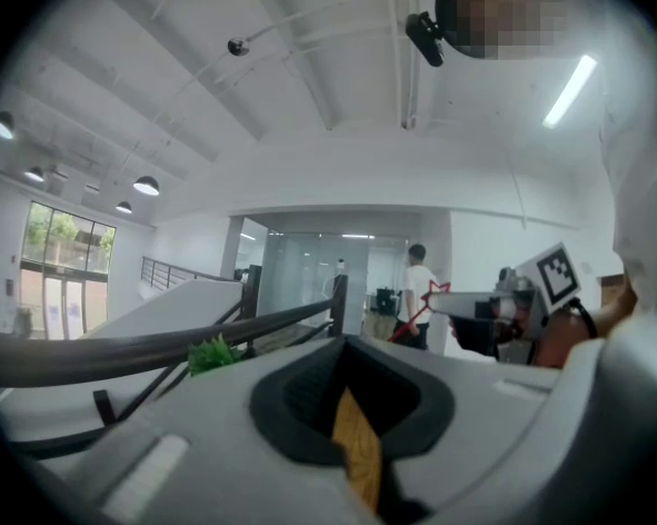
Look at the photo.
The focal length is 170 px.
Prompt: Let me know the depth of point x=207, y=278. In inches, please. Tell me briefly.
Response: Point x=207, y=278 is at a depth of 116.9 inches.

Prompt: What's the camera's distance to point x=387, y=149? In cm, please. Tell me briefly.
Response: Measured from the camera, point x=387, y=149 is 196.0 centimeters away.

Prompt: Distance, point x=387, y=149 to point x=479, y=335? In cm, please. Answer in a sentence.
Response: The vector from point x=387, y=149 to point x=479, y=335 has a length of 252.6 centimeters.

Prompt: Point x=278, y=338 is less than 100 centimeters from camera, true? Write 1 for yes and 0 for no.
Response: 0

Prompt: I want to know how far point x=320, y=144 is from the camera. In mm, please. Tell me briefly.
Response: Looking through the camera, point x=320, y=144 is about 2301 millimeters away.

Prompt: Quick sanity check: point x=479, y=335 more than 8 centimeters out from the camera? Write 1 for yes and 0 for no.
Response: 1

